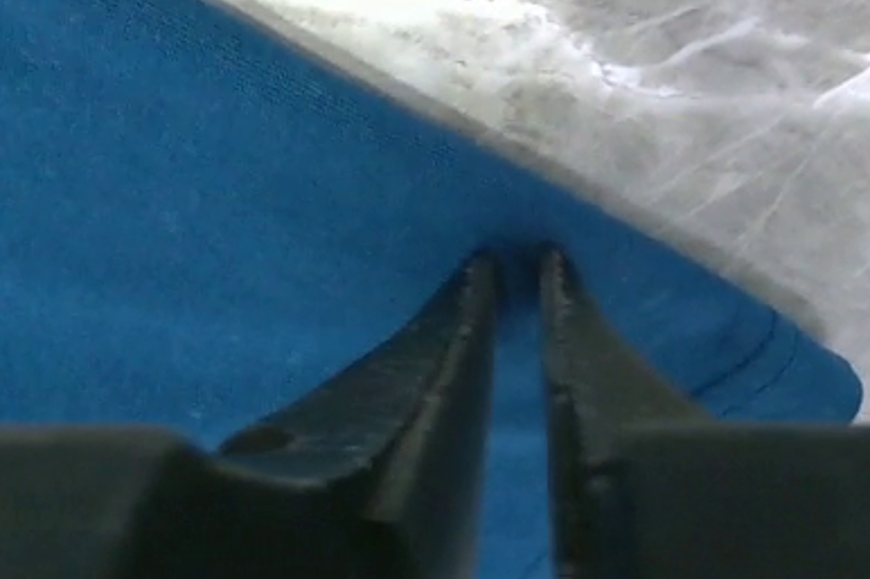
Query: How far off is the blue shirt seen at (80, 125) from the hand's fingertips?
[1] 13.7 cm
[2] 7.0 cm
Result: [2]
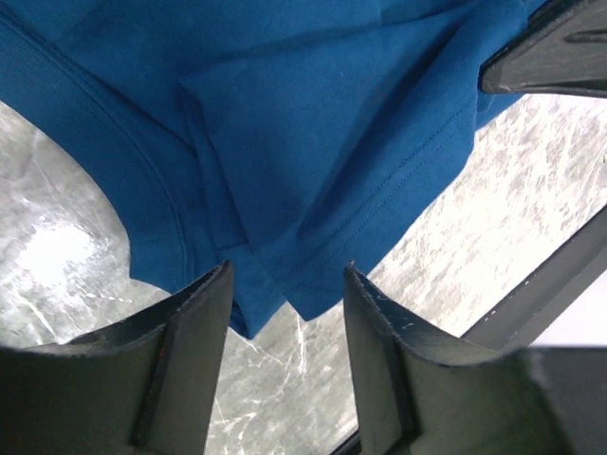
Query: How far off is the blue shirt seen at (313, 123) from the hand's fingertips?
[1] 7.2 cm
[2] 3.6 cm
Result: [1]
